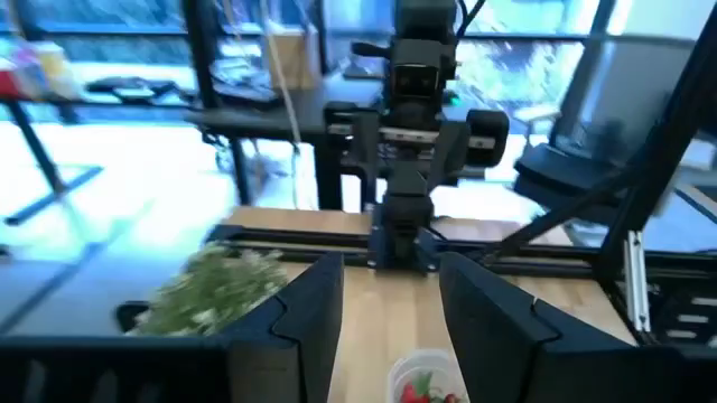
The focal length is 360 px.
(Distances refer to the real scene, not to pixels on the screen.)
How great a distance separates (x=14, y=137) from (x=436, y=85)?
14.185ft

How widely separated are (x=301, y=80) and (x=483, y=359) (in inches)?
42.81

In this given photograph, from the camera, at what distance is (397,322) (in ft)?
1.833

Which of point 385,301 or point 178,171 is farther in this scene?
point 178,171

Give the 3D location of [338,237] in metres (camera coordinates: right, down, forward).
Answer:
(-0.045, 0.063, 0.709)

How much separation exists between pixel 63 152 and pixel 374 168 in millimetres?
3704

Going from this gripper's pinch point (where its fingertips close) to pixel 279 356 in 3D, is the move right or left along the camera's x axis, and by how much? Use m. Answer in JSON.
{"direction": "left", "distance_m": 0.021}

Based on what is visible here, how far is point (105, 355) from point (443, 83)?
36.3 cm

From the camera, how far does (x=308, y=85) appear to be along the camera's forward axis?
1.088 m

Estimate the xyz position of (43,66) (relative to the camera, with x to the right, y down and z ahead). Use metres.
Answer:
(-1.583, -0.690, 1.783)

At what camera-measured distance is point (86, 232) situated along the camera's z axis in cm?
218.7

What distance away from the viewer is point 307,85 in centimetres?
108.5

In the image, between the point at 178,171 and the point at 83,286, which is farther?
the point at 178,171

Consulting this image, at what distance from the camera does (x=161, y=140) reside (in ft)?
10.711

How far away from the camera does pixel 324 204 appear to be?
0.982 meters

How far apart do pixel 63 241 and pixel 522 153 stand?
2.569m

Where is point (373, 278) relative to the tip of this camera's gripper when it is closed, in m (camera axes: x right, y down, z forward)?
(0.011, 0.110, 0.532)

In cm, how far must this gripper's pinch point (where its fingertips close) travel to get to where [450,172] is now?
27.8

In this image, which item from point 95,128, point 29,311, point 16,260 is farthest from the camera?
point 95,128

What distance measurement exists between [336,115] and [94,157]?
3.445 metres

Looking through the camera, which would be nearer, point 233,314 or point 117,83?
point 233,314

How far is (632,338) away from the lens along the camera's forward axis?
53.5cm

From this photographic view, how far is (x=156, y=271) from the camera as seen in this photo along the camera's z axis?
74.92 inches

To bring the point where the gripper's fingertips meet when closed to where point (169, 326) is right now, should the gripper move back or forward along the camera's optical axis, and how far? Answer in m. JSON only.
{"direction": "forward", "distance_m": 0.208}

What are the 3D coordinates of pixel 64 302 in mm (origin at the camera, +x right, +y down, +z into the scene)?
(-1432, 469, 1726)

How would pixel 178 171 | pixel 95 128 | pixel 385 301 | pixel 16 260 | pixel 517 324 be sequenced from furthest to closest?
1. pixel 95 128
2. pixel 178 171
3. pixel 16 260
4. pixel 385 301
5. pixel 517 324

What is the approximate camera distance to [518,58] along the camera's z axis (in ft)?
9.774
